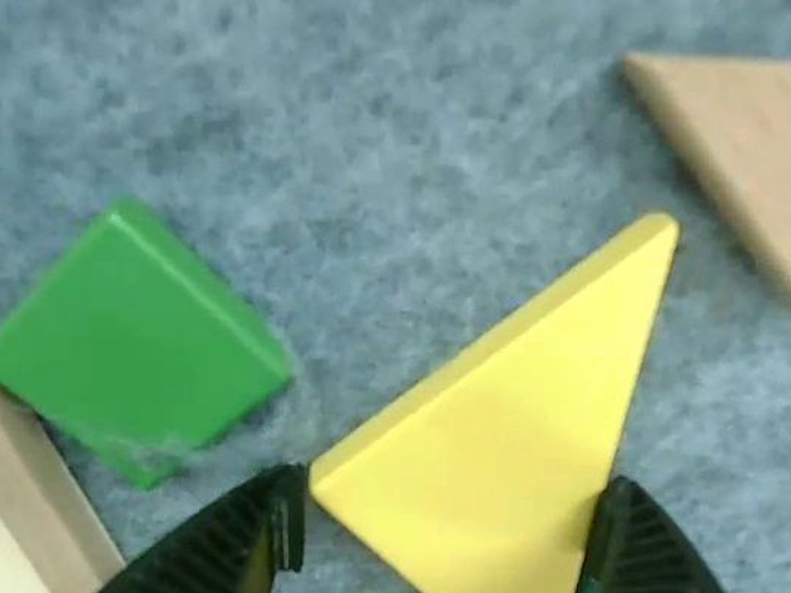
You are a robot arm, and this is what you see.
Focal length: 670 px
**Which way across the photo must the green square be dragged so that it reaches the yellow triangle? Answer right or left.**
Right.

**Fingers open to 8 centimeters. Is the green square too wide for them? Return a boolean.**
False

**Looking from the green square in the image, is the yellow triangle up or down?**
Down.

